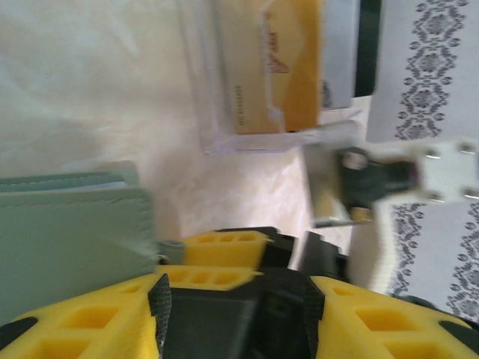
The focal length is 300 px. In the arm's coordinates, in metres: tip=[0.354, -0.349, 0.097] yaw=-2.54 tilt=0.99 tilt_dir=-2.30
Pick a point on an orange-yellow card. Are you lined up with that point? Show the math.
Orange-yellow card: pixel (281, 67)
Spot straight below the gripper: (97, 230)
Gap right in the image ≈ 0.095 m
Gap up in the image ≈ 0.078 m
Image right, in the arm's axes = (cos(yaw), sin(yaw)) = (cos(-2.54), sin(-2.54)) = (-0.824, -0.566)
Image up, in the arm's axes = (-sin(yaw), cos(yaw)) = (0.566, -0.824)
Move = gap right × image right + gap up × image up = 0.095 × (-0.824, -0.566) + 0.078 × (0.566, -0.824) = (-0.034, -0.118) m
New position = tip + move = (0.354, -0.349) + (-0.034, -0.118) = (0.320, -0.467) m
Distance to move = √((-0.034)² + (-0.118)²) = 0.123 m
Lined up (within 0.02 m)? 0.123 ≥ 0.02, so no
